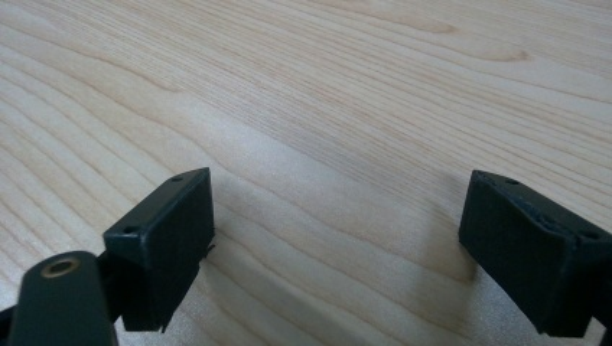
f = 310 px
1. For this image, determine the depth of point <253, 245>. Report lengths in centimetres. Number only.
10.1
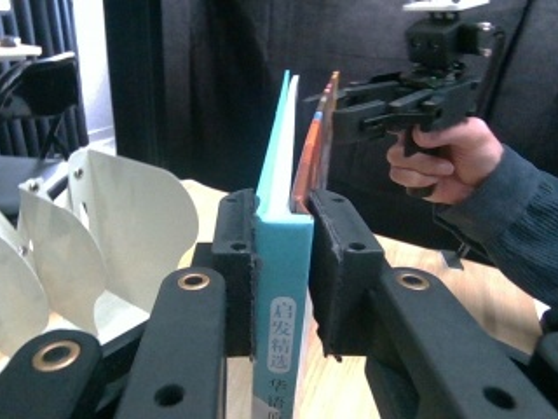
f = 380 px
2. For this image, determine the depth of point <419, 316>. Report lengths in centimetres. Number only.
6.3
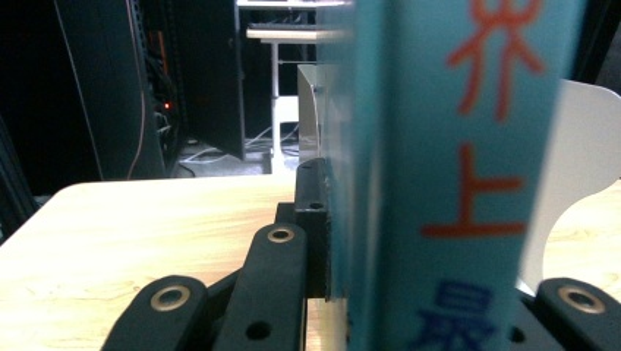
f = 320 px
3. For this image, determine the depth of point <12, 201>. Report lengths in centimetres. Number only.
100.5
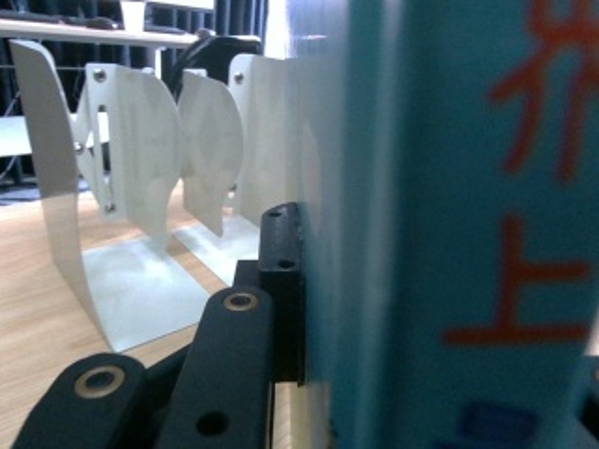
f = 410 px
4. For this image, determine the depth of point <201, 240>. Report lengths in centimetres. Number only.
39.6
